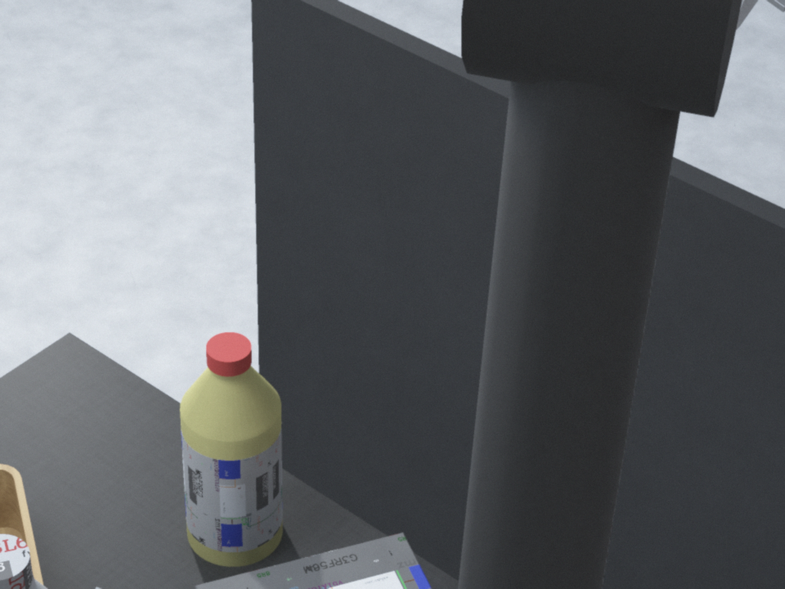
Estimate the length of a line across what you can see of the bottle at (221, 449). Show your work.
Real size ≈ 6.7 cm
Edge pixels: (182, 450), (281, 448)
Apparent size = √((281 - 182)² + (450 - 448)²) = 99 px
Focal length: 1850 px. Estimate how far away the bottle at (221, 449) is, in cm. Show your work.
Depth = focal length · real size / apparent size = 1850 · 6.7 / 99 = 125.2 cm
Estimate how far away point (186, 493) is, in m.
1.291
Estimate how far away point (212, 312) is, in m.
2.718
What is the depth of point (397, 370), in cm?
162.4
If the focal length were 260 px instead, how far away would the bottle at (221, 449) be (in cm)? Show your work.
Depth = focal length · real size / apparent size = 260 · 6.7 / 99 = 17.6 cm
